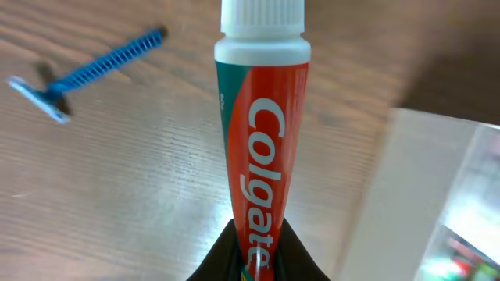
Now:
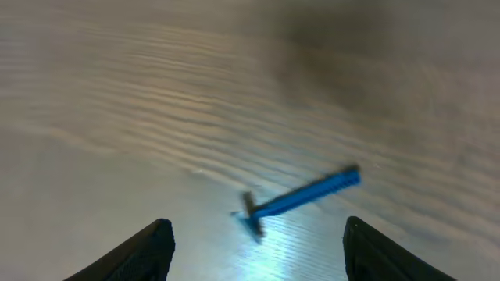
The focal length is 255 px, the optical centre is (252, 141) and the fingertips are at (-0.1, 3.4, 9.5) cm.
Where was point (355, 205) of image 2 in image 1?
[166, 72]
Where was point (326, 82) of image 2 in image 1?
out of view
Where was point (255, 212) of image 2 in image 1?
[54, 87]
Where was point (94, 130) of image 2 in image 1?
out of view
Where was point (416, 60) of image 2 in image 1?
out of view
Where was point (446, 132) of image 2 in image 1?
out of view
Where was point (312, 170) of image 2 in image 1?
[118, 35]
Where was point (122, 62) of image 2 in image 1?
out of view
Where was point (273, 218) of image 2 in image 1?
[78, 93]
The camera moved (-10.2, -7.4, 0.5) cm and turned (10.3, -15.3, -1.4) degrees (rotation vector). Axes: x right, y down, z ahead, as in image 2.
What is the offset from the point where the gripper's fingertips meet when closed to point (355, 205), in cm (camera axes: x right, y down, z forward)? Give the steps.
Match in image 1: (166, 72)
Lens distortion: small
Without the rotation = (166, 72) rotated by (-10.3, 15.3, 1.4) degrees = (240, 121)
Shift in x = 240 - 355 = -115 px
Pixels from centre = 240 - 252 = -12 px
Depth = (focal length * move right - pixels from centre * move ahead) / shift = (255 * (-10.2) - (-12) * 0.5) / (-115) = (-2601 - (-6)) / (-115) = -2595 / (-115) = 22.6 cm
Right of the camera ~ 9.2 cm
Down from the camera ~ 5.8 cm
Offset = (right, down, depth) - fingertips = (9.2, 5.8, 22.6) - (-0.1, 3.4, 9.5) = (9.3, 2.4, 13.1) cm
Between the fingers? no
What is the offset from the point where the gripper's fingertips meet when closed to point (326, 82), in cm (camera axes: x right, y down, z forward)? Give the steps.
Match in image 1: out of view, so can't triangulate
Depth by eye ~ 22.1 cm
Right of the camera = (x - centre x) * depth / focal length = (326 - 252) * 22.1 / 255 = 6.4 cm
Down from the camera = (y - centre y) * depth / focal length = (82 - 141) * 22.1 / 255 = -5.1 cm
Offset = (right, down, depth) - fingertips = (6.4, -5.1, 22.1) - (-0.1, 3.4, 9.5) = (6.5, -8.5, 12.6) cm
Between the fingers? no
